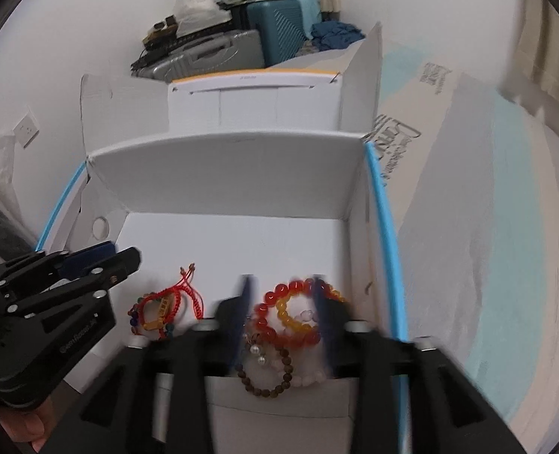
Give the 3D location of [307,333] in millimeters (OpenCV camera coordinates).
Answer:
(26, 99, 197)

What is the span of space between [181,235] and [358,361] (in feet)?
0.888

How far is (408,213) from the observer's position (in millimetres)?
275

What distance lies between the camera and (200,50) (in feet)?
1.783

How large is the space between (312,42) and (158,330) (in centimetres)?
112.3

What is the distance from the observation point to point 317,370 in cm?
18.6

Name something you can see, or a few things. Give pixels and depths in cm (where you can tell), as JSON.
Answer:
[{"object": "yellow bead bracelet", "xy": [289, 320]}, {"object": "brown bead bracelet", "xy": [267, 382]}, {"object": "open white cardboard box", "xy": [226, 176], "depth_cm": 23.9}]

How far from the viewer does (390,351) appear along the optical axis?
0.213ft

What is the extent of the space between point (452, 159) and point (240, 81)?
1.414 feet

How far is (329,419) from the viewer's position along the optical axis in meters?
0.157

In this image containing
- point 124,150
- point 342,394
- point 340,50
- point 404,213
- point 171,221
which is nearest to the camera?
point 342,394

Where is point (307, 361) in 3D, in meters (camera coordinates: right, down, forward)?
(0.026, 0.128, 0.191)

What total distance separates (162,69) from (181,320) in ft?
2.151

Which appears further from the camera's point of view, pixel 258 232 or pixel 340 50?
pixel 340 50

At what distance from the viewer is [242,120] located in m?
0.404

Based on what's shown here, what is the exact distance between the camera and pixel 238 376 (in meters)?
0.188

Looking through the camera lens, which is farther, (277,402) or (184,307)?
(184,307)

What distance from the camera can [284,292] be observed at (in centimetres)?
22.7
